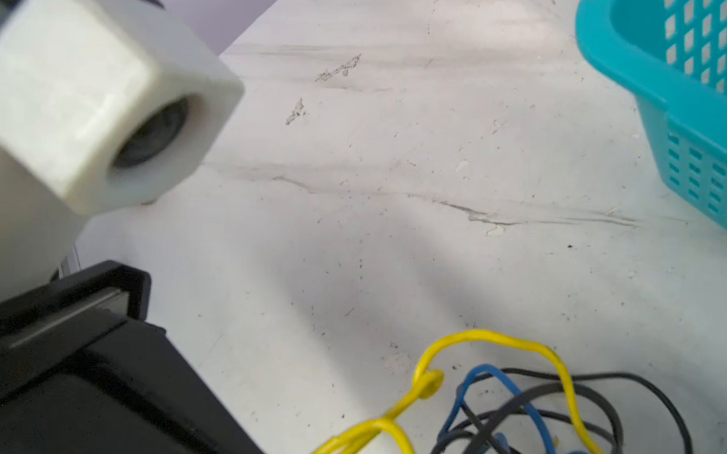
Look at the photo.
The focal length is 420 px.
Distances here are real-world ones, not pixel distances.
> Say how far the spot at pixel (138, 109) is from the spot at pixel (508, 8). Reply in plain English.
From the spot at pixel (138, 109) to the spot at pixel (508, 8) it is 336 mm.
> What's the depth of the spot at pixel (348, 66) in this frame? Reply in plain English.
By my estimate, the spot at pixel (348, 66) is 386 mm from the camera.
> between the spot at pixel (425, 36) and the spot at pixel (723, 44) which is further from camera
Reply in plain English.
Between the spot at pixel (425, 36) and the spot at pixel (723, 44), the more distant from the lens is the spot at pixel (425, 36).
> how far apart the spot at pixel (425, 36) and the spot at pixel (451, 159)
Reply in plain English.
The distance separating the spot at pixel (425, 36) and the spot at pixel (451, 159) is roughly 129 mm.
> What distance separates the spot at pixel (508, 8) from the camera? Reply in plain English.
The estimated depth of the spot at pixel (508, 8) from the camera is 329 mm.
